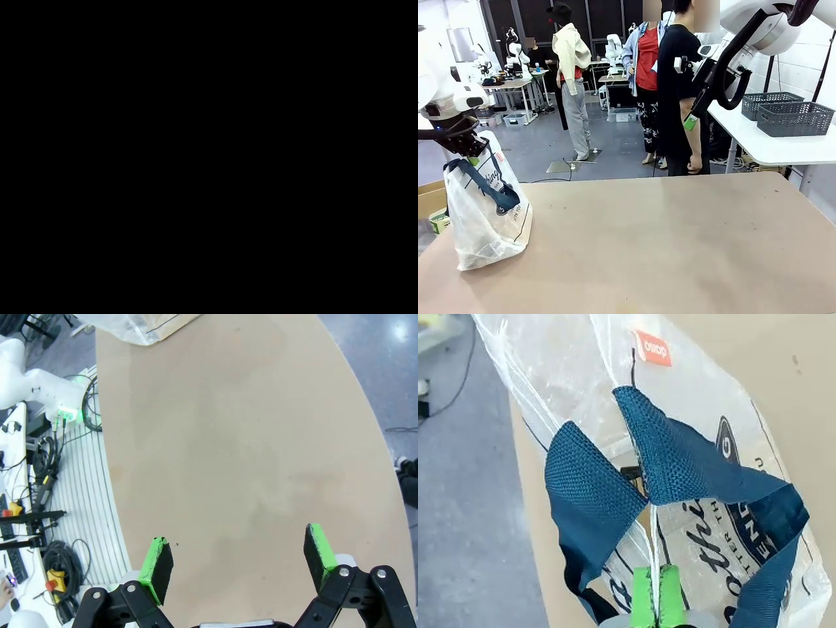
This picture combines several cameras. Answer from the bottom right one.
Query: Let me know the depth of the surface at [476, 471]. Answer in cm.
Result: 150.4 cm
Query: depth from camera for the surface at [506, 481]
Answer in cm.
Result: 146.6 cm
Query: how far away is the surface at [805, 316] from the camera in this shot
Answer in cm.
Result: 37.1 cm
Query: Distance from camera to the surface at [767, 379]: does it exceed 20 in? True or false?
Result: False
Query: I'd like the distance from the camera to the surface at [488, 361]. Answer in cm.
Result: 149.3 cm
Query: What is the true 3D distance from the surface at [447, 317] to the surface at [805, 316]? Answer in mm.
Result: 1516 mm
